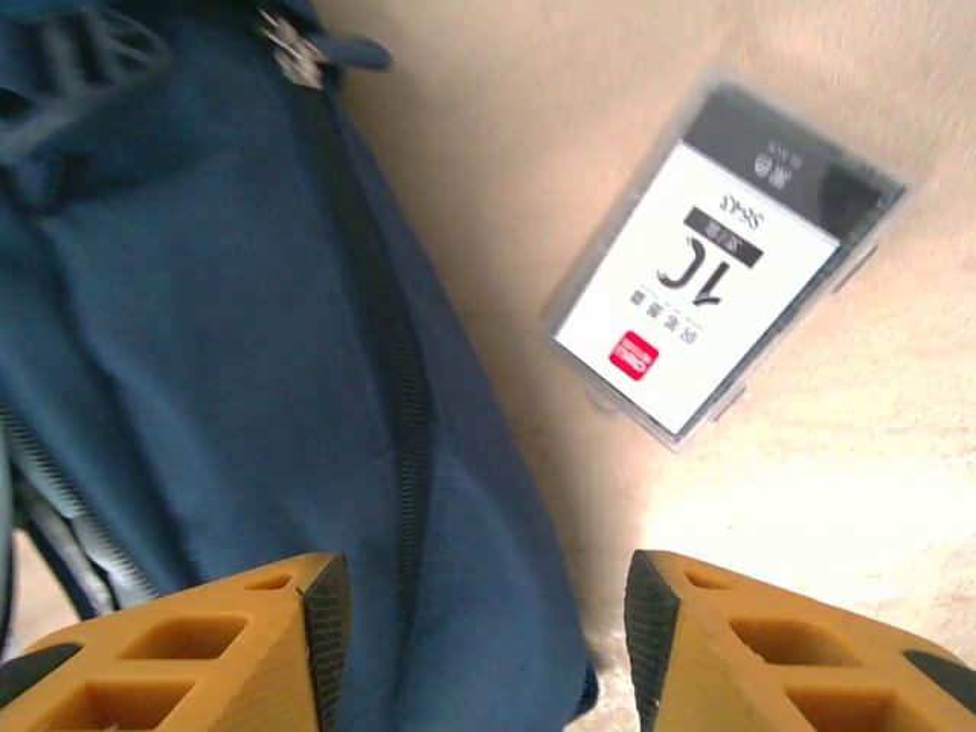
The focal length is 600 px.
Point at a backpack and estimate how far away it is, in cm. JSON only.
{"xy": [246, 385], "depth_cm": 13.3}
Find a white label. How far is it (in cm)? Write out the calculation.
Pixel: (706, 263)
Opposite edges: (625, 395), (758, 192)
Size in pixels = √((758 - 625)² + (395 - 192)²) = 243 px
Actual size ≈ 6.9 cm
Depth = focal length · actual size / size in pixels = 600 · 6.9 / 243 = 17.0 cm
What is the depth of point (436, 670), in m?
0.170
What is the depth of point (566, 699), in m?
0.188
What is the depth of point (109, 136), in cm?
12.9
